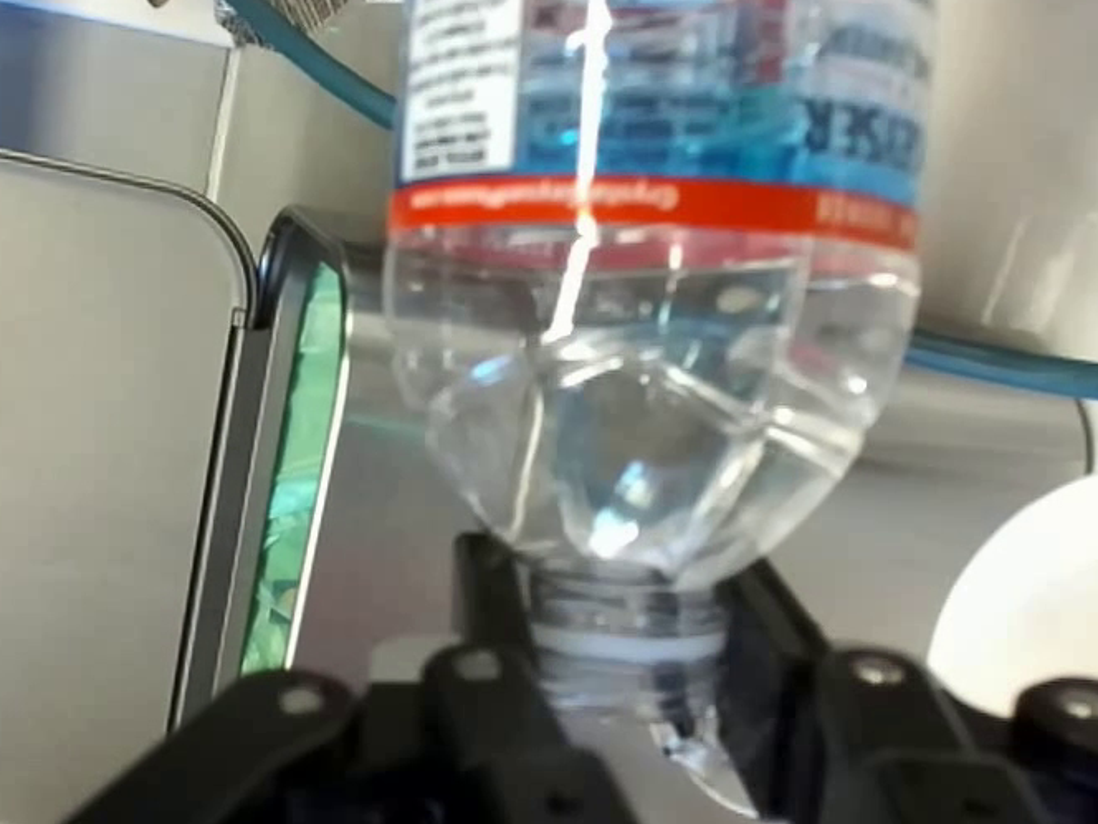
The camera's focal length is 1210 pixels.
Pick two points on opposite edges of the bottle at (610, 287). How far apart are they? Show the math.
True span: about 6.4 cm
Opposite edges: (386, 273), (913, 307)
Span in the image = sqrt((913 - 386)^2 + (307 - 273)^2) = 528 px
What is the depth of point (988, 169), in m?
0.37
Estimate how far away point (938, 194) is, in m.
0.39
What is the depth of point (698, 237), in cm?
13.6
